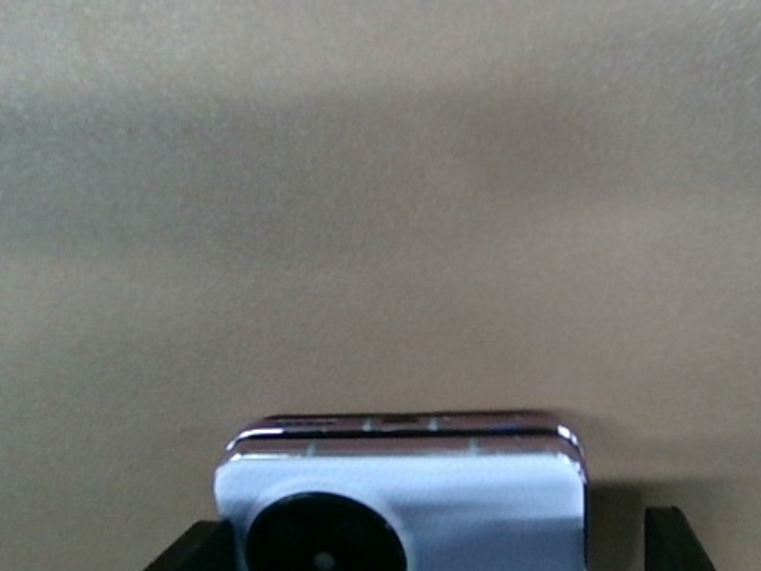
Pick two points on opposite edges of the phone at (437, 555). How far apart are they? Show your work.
Real span ≈ 6.8 cm
Edges: (238, 555), (584, 555)
Span in the image = 584 - 238 = 346 px
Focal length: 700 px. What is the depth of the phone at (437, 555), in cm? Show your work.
Distance from the camera = focal length * real span / span in the image = 700 * 6.8 / 346 = 13.8 cm
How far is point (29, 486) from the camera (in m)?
0.15
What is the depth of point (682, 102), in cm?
12.6
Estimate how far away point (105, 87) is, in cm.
12.9
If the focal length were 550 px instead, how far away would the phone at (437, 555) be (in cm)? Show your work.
Distance from the camera = focal length * real span / span in the image = 550 * 6.8 / 346 = 10.8 cm
